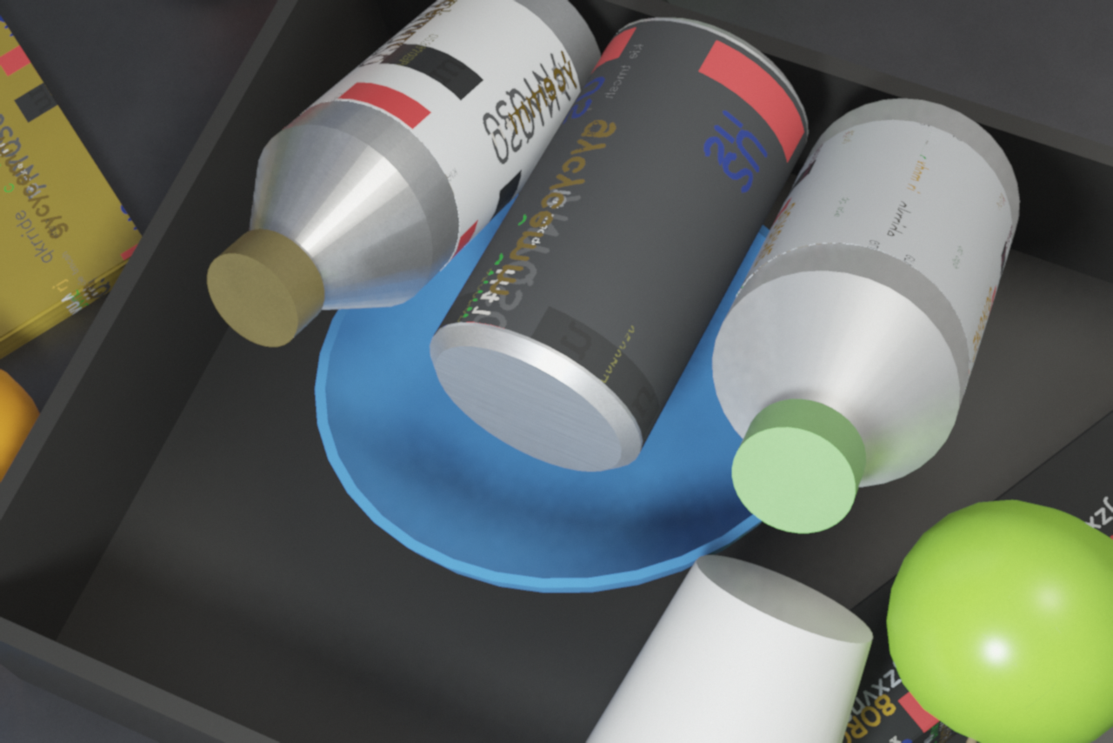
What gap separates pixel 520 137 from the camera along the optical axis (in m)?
0.638

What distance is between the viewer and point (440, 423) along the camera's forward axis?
2.182 ft

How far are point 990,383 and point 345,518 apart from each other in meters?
0.209

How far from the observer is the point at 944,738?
2.078 feet

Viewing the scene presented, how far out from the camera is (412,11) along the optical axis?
0.738m

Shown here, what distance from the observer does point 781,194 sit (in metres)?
0.720

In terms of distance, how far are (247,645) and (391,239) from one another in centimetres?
15.5

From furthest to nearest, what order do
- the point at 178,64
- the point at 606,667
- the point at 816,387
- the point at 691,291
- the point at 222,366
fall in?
the point at 178,64 > the point at 222,366 > the point at 606,667 > the point at 691,291 > the point at 816,387

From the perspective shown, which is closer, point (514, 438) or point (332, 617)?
point (514, 438)

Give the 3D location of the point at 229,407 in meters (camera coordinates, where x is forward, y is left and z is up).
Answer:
(0.713, 0.108, -0.012)

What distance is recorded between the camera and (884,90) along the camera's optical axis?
2.127 ft

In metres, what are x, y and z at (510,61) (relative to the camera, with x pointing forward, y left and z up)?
(0.641, 0.013, 0.092)

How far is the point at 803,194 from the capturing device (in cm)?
59.1

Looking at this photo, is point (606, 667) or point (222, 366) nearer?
point (606, 667)

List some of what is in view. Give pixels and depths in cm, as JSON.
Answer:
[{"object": "can", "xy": [621, 244], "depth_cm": 58.9}]

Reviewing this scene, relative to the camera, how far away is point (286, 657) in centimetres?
67.6

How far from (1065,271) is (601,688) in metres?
0.201

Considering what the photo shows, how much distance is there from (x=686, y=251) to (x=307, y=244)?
0.104 m
